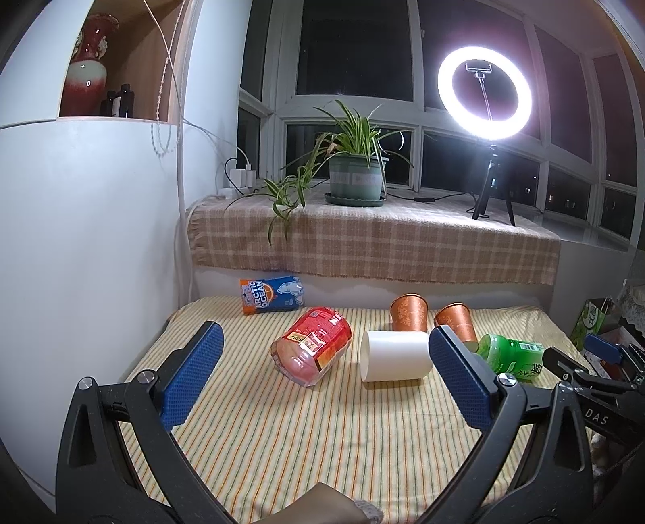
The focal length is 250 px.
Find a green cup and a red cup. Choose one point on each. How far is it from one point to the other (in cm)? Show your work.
Green cup: pixel (514, 356), depth ≈ 26.7 cm
Red cup: pixel (312, 346), depth ≈ 28.9 cm
Offset in the image plane ≈ 30.1 cm
Depth offset = 28.9 − 26.7 = 2.2 cm
Distance = √(offset in the image plane² + depth offset²) = √(30.1² + 2.2²) = 30.2 cm
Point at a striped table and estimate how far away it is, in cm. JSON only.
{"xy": [322, 435], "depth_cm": 23.2}
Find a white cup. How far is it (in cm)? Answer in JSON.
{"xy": [395, 355], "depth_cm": 28.9}
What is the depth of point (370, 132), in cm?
51.1
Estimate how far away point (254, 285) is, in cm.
45.6
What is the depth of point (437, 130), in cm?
101.8
